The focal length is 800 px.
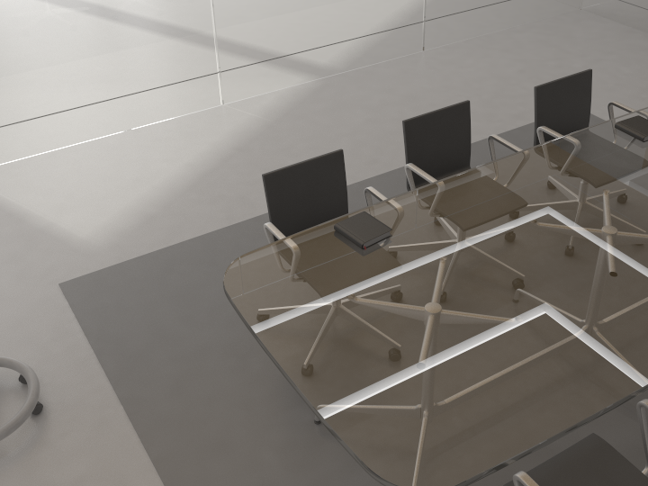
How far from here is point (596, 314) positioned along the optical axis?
2.83 metres

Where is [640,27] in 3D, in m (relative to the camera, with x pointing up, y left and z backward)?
(1.91, -2.80, -6.98)

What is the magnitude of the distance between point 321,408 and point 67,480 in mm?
1302

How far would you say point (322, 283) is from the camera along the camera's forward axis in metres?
3.02

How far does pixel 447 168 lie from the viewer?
4186 mm

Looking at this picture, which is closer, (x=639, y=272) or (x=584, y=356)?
(x=584, y=356)

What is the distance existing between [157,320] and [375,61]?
11.2 ft

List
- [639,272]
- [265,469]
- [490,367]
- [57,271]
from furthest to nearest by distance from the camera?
[57,271] → [265,469] → [639,272] → [490,367]

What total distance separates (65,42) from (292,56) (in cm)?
172

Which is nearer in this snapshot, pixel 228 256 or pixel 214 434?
pixel 214 434

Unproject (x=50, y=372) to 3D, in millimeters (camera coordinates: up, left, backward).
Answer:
(-593, 1257, -3705)

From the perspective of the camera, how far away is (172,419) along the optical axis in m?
3.44

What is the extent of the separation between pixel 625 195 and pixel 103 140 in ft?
11.7

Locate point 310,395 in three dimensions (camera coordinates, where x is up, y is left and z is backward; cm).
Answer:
(-48, 4, -255)

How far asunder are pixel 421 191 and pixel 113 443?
169 cm

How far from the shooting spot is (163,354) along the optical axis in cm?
378

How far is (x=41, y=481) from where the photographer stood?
10.5 feet

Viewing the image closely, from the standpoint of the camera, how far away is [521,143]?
5.36m

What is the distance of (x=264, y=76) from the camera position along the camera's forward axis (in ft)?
19.9

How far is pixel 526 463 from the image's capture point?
10.5 feet

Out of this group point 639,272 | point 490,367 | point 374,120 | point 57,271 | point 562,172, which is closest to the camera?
point 490,367

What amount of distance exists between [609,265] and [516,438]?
99 centimetres

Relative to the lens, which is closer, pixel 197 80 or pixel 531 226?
pixel 531 226
